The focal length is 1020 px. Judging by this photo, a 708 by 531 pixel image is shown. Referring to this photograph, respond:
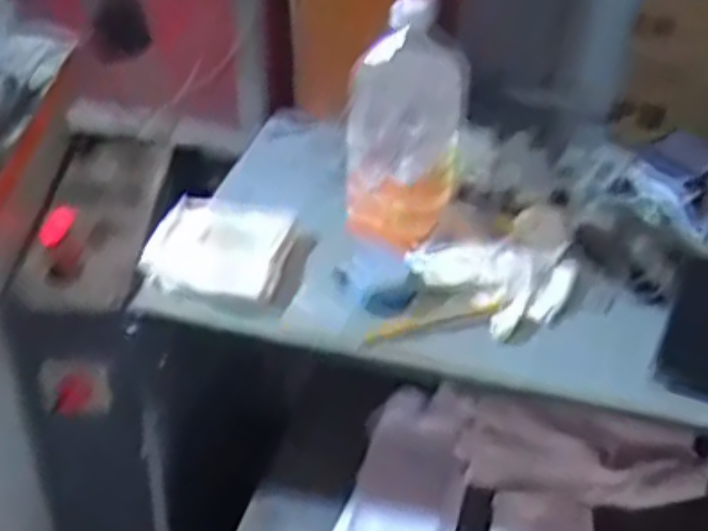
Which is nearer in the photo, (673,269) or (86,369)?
(673,269)

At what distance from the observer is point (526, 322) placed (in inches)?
34.38

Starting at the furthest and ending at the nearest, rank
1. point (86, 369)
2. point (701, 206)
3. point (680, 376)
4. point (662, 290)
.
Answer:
point (86, 369) → point (701, 206) → point (662, 290) → point (680, 376)

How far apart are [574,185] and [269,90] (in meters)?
1.655

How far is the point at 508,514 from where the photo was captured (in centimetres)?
99.4

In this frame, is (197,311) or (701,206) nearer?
(197,311)

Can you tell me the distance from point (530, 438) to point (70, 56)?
2.563 ft

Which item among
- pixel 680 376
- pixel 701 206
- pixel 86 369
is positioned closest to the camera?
pixel 680 376

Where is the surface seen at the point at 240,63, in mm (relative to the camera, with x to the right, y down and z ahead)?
(-295, -526, 2690)

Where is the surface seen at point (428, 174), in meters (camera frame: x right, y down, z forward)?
(0.069, -0.084, 0.947)

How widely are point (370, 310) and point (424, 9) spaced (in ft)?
0.862

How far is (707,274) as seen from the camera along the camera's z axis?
0.862m

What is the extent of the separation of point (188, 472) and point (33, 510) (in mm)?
430

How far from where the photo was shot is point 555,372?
0.867 m

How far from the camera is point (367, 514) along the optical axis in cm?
94.7

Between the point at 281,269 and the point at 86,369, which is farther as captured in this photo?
the point at 86,369

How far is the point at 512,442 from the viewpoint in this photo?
101.1cm

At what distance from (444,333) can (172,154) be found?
2.132 ft

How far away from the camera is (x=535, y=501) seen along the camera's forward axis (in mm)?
973

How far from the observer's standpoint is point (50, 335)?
3.738 ft

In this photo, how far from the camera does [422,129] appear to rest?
0.930 m

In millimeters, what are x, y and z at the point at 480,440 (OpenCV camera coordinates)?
(127, 177, 1022)

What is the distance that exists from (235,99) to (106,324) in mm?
1701
